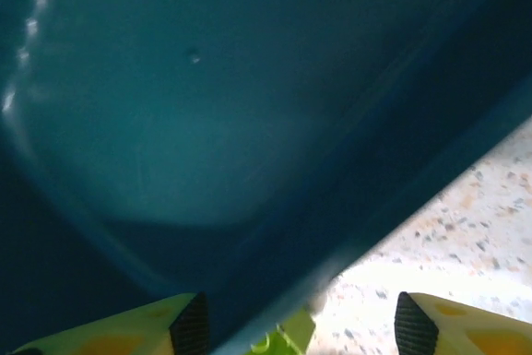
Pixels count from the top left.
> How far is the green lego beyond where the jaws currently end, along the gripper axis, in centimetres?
3.5
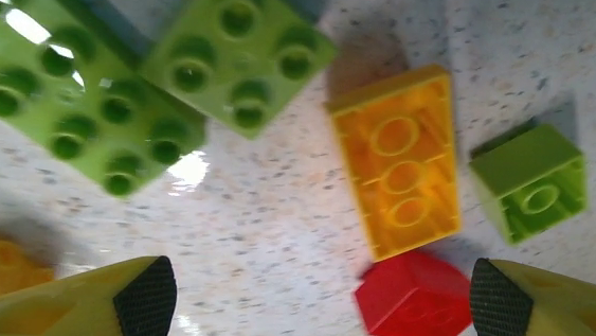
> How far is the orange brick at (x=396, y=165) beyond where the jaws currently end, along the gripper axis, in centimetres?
3.3
